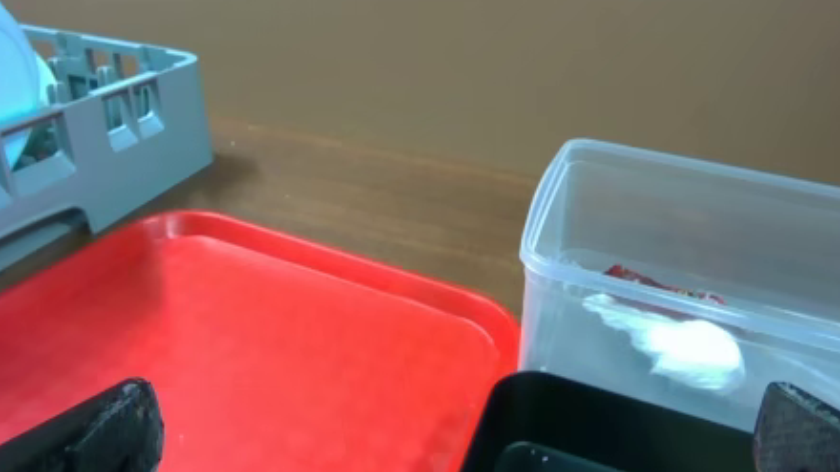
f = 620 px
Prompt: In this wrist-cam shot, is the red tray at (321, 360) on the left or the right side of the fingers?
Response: Left.

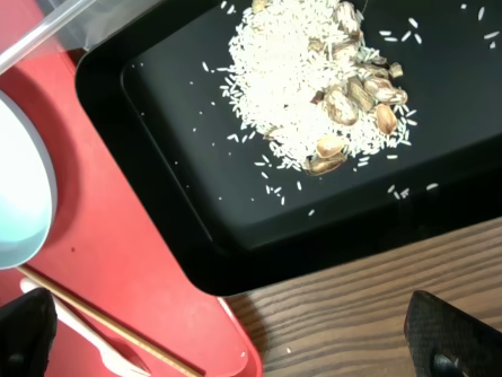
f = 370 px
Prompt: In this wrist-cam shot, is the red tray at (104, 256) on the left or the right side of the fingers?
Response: Left.

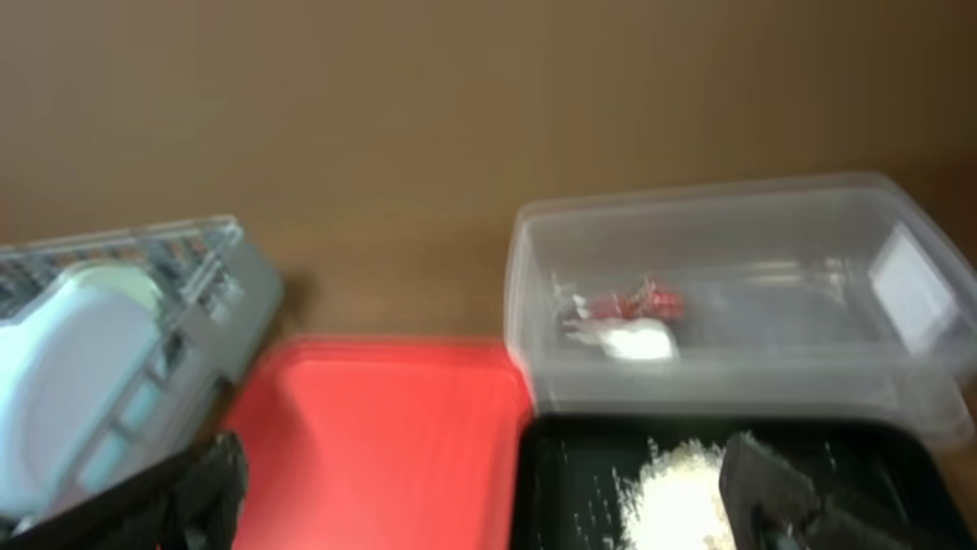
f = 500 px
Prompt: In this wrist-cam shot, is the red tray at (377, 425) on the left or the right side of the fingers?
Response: Left.

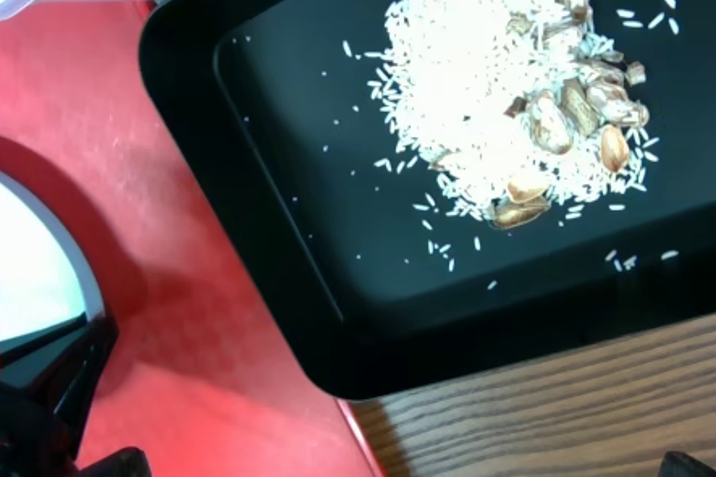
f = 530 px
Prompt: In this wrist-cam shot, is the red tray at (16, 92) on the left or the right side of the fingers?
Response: Left.

